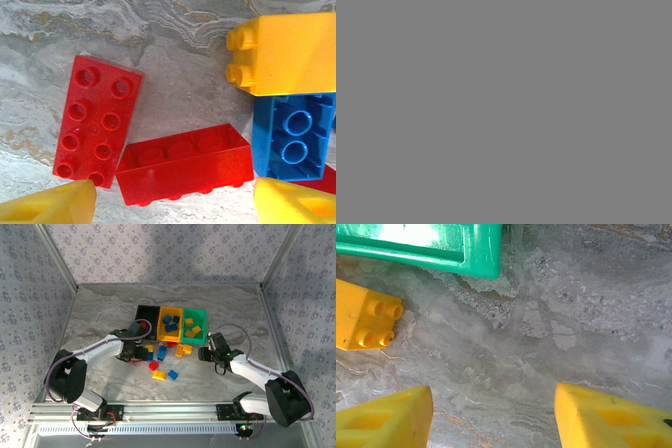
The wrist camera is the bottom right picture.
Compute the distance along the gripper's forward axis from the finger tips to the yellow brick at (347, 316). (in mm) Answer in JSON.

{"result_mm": 32}

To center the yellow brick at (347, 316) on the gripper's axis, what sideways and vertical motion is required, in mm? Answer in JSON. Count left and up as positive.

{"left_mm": 71, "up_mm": 19}

